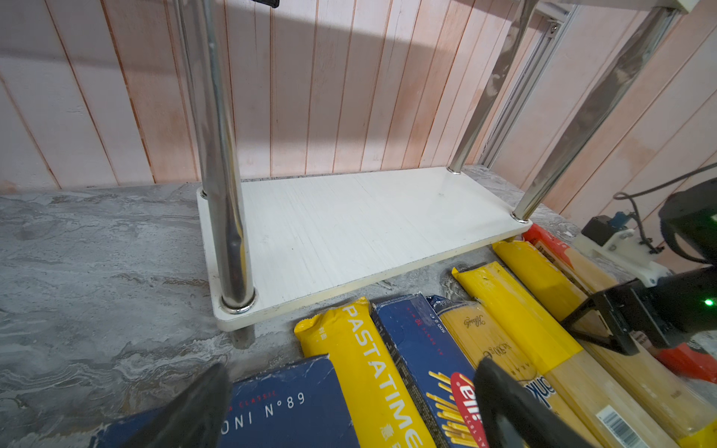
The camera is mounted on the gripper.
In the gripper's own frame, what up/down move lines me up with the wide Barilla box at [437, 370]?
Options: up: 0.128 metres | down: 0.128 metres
down: 0.128 metres
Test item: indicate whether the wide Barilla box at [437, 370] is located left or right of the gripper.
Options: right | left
right
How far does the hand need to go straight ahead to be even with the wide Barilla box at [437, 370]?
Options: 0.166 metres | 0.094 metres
0.094 metres
